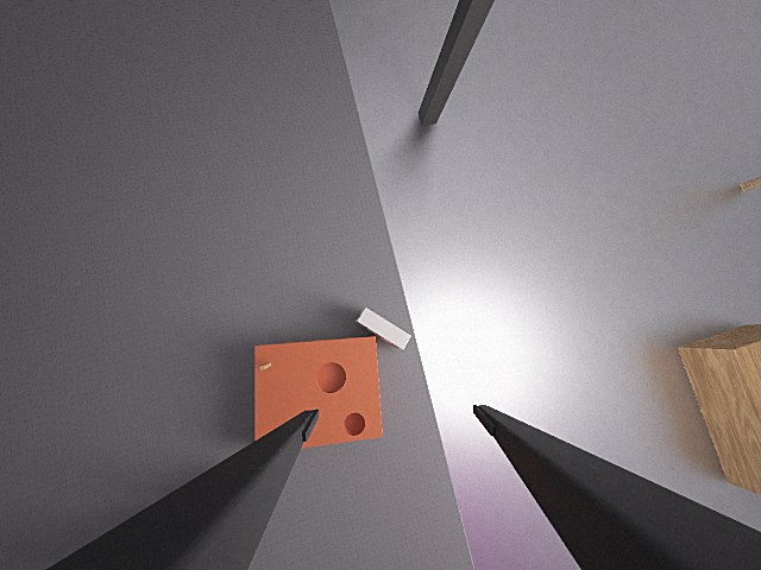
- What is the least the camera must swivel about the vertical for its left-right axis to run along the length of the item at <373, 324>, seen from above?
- Approximately 31°
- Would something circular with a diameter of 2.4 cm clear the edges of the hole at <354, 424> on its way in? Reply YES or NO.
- YES
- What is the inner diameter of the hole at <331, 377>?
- Approximately 4.8 cm
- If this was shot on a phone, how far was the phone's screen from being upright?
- Approximately 77°
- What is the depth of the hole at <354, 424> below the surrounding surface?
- Approximately 1.7 cm
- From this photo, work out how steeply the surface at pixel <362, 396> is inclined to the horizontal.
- Approximately 0°
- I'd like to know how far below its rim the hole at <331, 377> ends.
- Approximately 1.2 cm
